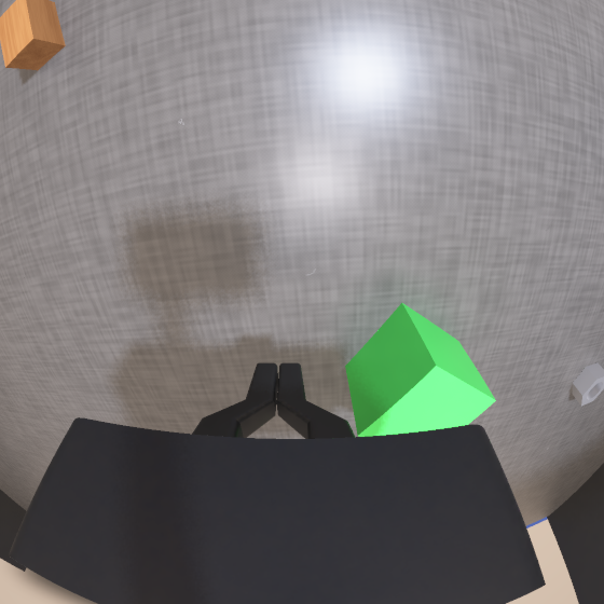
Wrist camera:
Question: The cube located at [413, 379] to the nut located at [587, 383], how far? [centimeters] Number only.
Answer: 24.7

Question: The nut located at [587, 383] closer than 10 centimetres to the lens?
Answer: No

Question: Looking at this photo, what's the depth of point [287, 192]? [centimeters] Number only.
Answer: 14.5

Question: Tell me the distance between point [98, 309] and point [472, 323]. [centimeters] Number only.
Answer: 25.0

